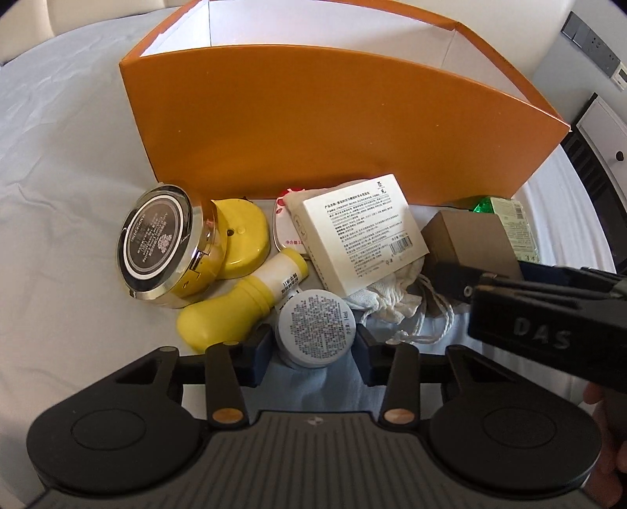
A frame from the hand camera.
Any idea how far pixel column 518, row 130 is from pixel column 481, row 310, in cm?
approximately 13.2cm
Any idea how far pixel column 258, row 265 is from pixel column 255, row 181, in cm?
approximately 5.5cm
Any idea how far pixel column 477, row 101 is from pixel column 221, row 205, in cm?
approximately 16.6cm
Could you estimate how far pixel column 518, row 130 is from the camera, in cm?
approximately 14.1cm
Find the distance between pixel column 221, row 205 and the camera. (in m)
approximately 0.175m
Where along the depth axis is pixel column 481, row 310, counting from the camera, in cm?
approximately 9.7cm
